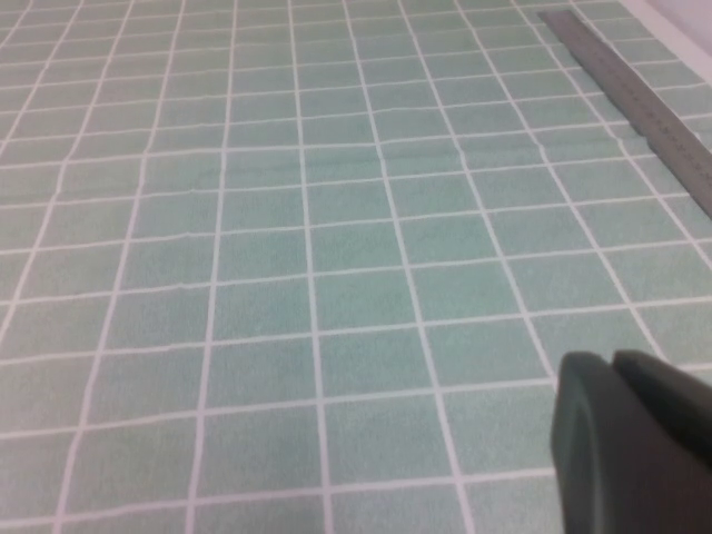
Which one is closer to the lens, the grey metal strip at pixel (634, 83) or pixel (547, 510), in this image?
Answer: Pixel (547, 510).
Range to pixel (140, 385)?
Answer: 294 mm.
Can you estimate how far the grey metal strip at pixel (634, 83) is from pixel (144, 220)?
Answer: 352 mm.
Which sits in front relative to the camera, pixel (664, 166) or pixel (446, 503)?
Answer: Pixel (446, 503).
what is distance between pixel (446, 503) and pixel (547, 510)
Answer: 37 mm.
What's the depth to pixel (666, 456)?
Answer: 60 mm.
